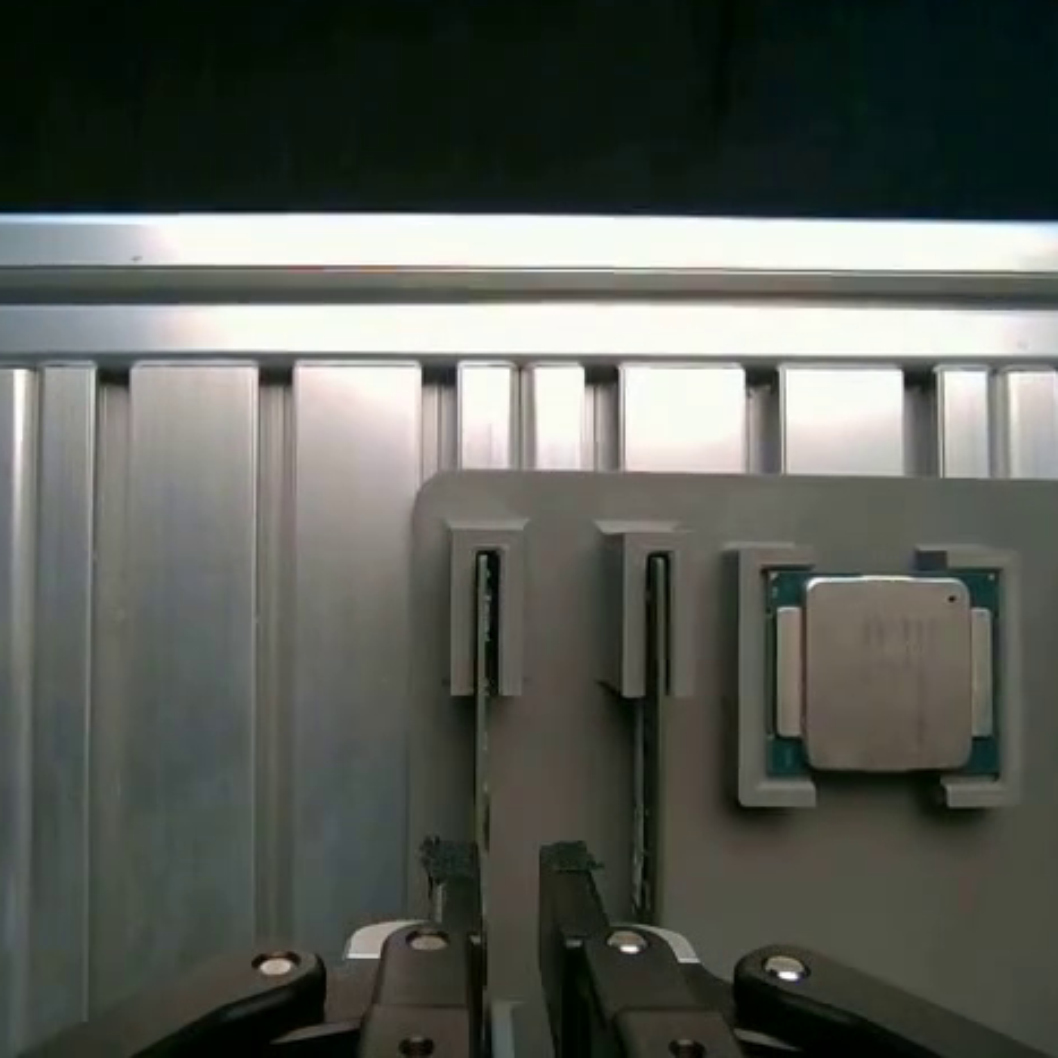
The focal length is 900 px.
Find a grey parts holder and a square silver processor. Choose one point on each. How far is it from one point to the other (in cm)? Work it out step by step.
Grey parts holder: pixel (954, 889), depth ≈ 20.8 cm
Square silver processor: pixel (889, 640), depth ≈ 19.6 cm
Offset across the image ≈ 6.4 cm
Depth offset = 20.8 - 19.6 = 1.2 cm
Total distance = √(offset across the image² + depth offset²) = √(6.4² + 1.2²) = 6.5 cm
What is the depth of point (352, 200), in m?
1.055
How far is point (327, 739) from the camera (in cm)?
21.4
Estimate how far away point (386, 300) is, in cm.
22.0
